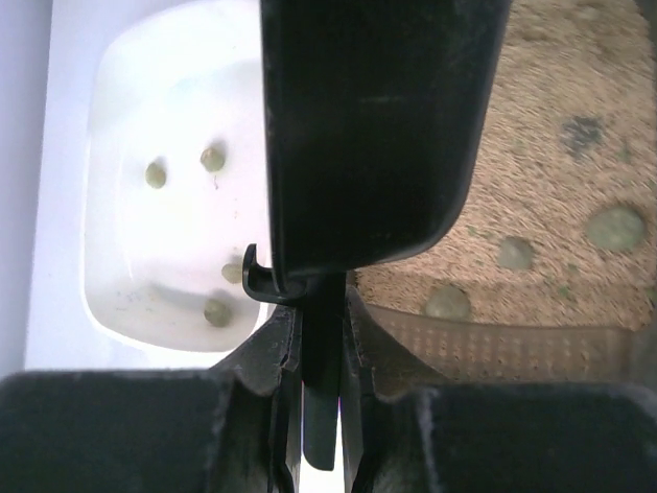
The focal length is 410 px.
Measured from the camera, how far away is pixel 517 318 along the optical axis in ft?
1.063

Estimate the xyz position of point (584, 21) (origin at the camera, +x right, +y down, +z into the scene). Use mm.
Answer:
(197, -174, 311)

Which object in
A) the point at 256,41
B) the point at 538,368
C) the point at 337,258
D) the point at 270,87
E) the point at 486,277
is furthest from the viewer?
the point at 256,41

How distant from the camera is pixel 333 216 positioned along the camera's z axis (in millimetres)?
82

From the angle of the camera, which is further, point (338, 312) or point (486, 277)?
point (486, 277)

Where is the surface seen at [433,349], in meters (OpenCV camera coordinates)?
(0.080, 0.078, 0.308)

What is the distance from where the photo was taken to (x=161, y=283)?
532mm

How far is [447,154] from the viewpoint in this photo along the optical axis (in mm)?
79

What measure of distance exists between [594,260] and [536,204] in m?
0.059

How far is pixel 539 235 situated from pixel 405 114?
290 mm

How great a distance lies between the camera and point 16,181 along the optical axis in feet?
2.199

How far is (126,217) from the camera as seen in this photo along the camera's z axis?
1.849 ft

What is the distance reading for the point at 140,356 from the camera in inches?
21.58

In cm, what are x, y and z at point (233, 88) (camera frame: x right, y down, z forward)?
(-11.5, -19.1, 49.0)

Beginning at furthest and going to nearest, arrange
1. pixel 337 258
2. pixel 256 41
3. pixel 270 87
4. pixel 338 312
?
pixel 256 41 > pixel 338 312 > pixel 337 258 > pixel 270 87

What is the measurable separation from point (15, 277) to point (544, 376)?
78.7 centimetres

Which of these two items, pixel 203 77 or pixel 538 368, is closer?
pixel 538 368

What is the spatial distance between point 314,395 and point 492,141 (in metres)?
0.290

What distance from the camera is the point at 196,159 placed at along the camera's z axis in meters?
0.512

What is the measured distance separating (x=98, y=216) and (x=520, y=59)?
0.514 meters

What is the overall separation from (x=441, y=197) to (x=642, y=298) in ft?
0.942

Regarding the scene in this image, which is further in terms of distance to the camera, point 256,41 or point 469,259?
point 256,41

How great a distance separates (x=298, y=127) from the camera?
0.234ft
